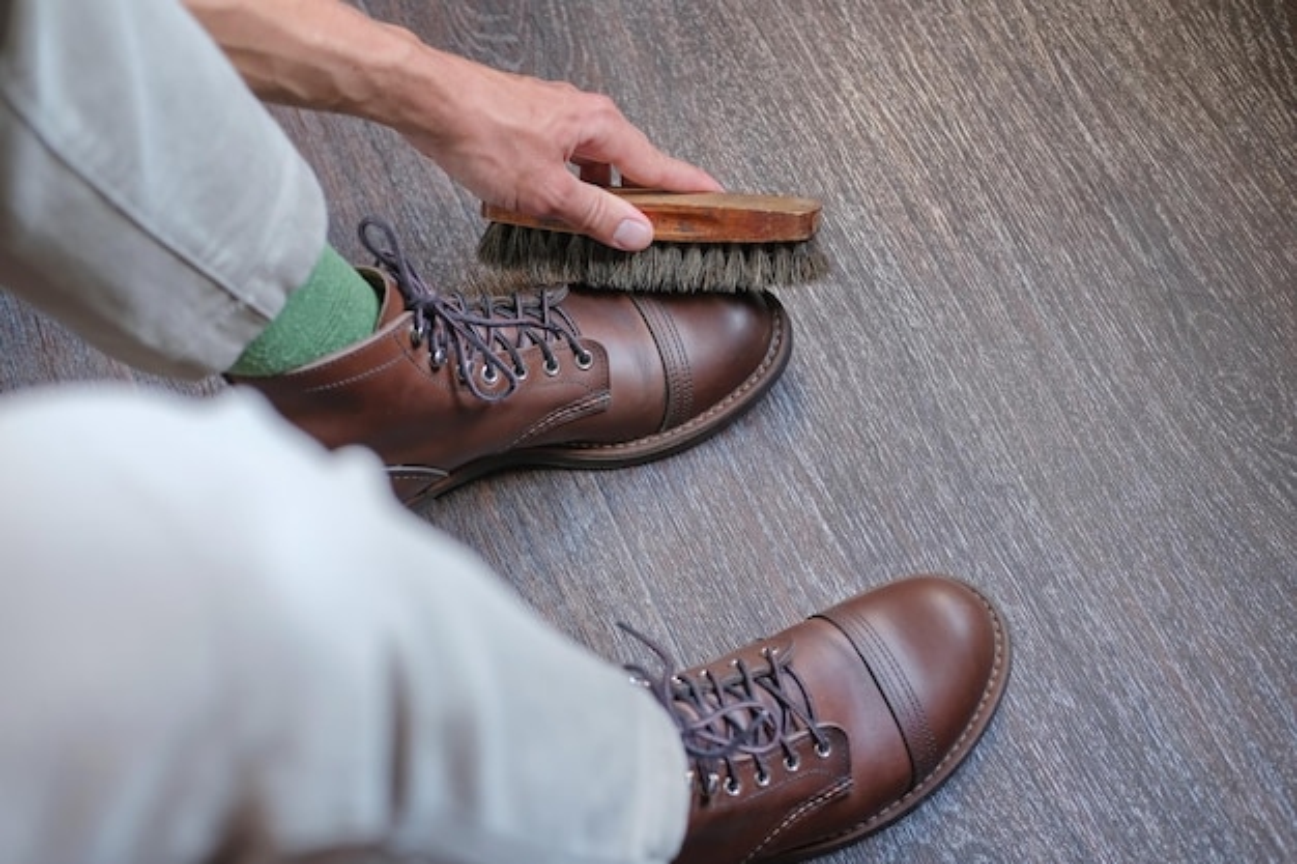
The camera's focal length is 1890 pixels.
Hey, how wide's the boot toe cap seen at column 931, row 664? 9.2cm
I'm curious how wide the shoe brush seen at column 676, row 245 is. 4.9cm
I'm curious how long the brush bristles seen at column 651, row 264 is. 18.1cm
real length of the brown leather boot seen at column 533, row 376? 28.7cm
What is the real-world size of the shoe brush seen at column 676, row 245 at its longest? 17.3cm
